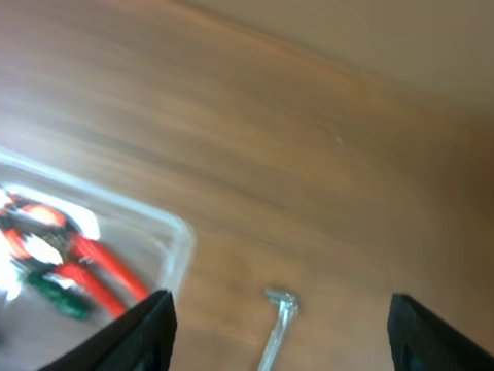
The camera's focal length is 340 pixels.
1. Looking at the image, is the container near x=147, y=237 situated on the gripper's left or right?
Should be left.
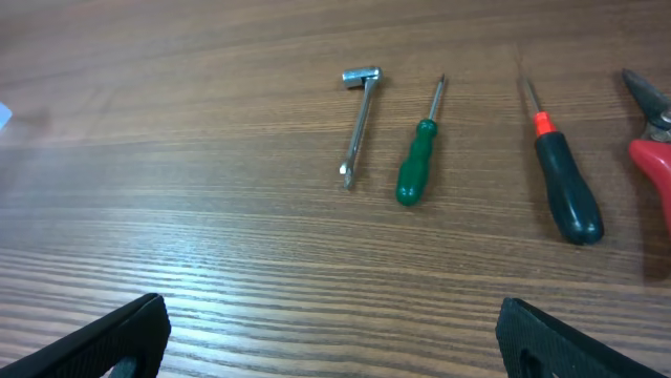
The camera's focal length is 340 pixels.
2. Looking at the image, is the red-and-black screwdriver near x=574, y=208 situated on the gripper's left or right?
Should be right.
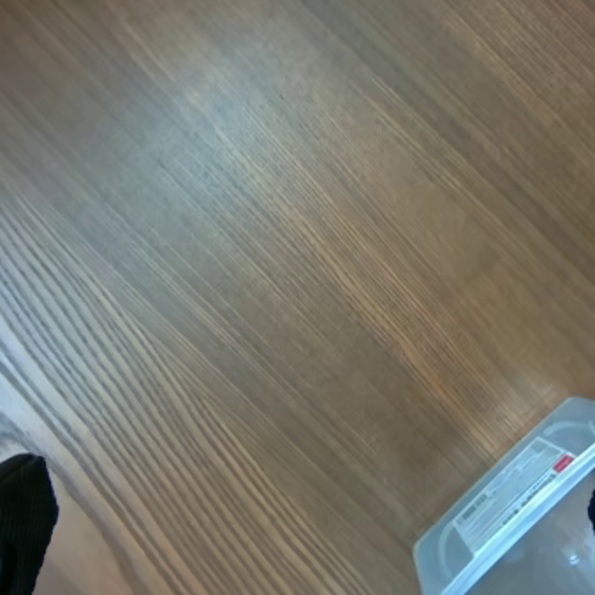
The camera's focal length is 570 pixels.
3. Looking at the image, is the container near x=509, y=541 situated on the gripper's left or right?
Should be right.
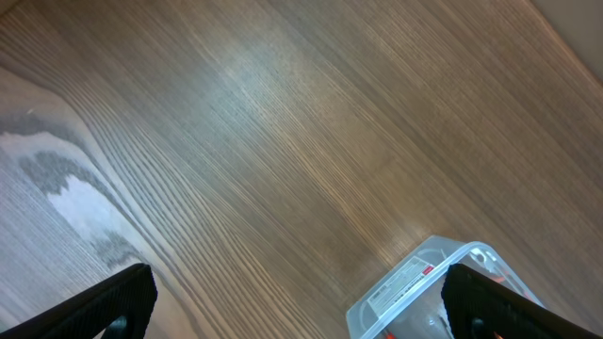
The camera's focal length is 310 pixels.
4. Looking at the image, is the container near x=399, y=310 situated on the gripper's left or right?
Should be right.
